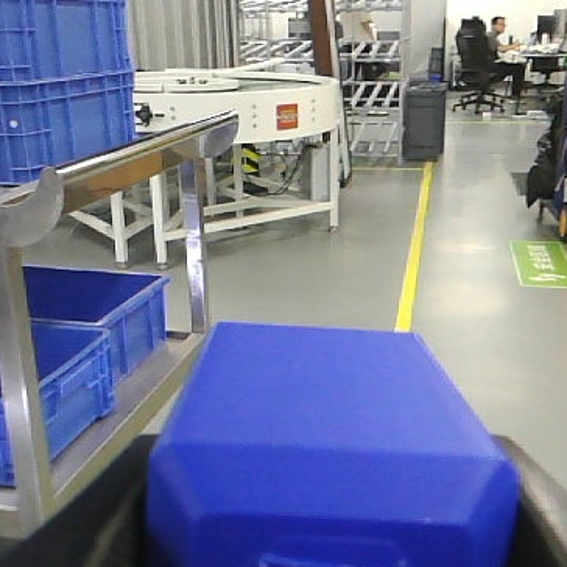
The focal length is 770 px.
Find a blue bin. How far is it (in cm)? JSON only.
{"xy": [332, 494], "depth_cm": 8.6}
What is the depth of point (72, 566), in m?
0.080
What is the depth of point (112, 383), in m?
1.587
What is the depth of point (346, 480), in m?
0.087
